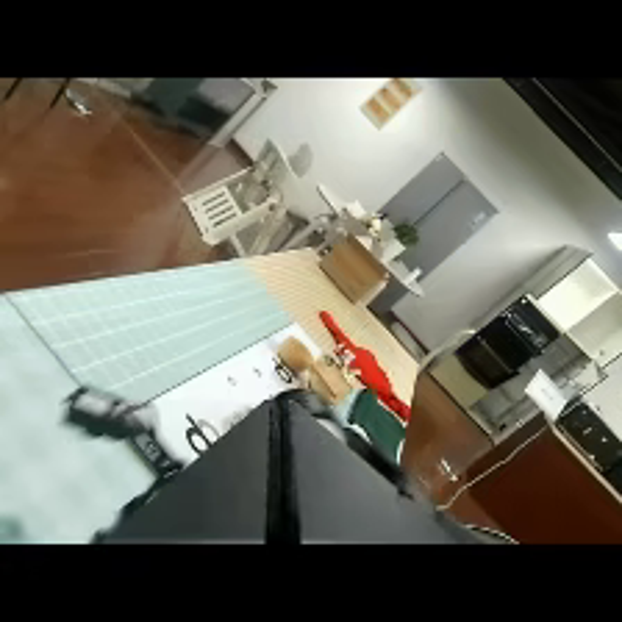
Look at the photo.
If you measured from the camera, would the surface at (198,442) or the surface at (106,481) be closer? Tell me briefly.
The surface at (106,481), it seems.
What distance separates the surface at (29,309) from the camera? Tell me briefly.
104.3 cm, roughly.
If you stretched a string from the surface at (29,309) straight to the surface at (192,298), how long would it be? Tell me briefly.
Looks like 56.7 cm.
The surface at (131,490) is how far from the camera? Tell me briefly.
I'd say 92.9 cm.
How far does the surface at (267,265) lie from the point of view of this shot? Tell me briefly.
Approximately 230.9 cm.
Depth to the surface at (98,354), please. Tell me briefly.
The camera is 110.1 cm from the surface at (98,354).
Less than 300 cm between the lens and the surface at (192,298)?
Yes
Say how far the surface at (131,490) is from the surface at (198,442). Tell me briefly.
That's roughly 22.8 cm.
